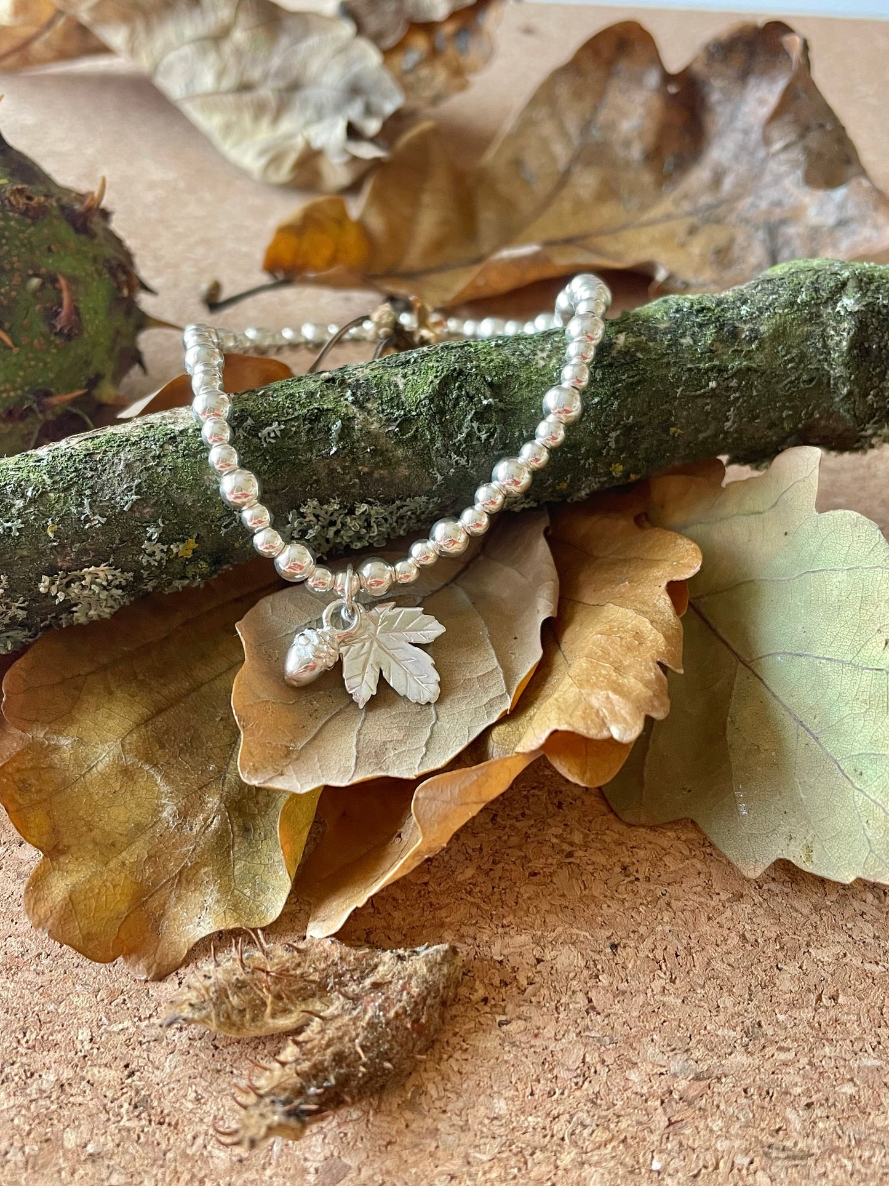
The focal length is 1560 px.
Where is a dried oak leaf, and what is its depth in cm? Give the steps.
Location: (547, 713)
Edge pixels: (308, 930), (689, 542)
Apparent size = √((689 - 308)² + (930 - 542)²) = 544 px
Real size ≈ 6.3 cm
Distance = focal length · real size / apparent size = 1560 · 6.3 / 544 = 18.1 cm
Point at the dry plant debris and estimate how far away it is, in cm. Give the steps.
Location: (327, 1018)
Edge pixels: (166, 1023), (455, 991)
Apparent size = √((455 - 166)² + (1023 - 991)²) = 291 px
Real size ≈ 3.2 cm
Distance = focal length · real size / apparent size = 1560 · 3.2 / 291 = 17.2 cm
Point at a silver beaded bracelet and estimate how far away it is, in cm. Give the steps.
Location: (446, 537)
Edge pixels: (286, 680), (595, 277)
Apparent size = √((595 - 286)² + (680 - 277)²) = 508 px
Real size ≈ 6.3 cm
Distance = focal length · real size / apparent size = 1560 · 6.3 / 508 = 19.3 cm
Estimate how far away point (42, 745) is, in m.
0.187
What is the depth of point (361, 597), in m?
0.199
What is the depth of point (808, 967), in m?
0.179
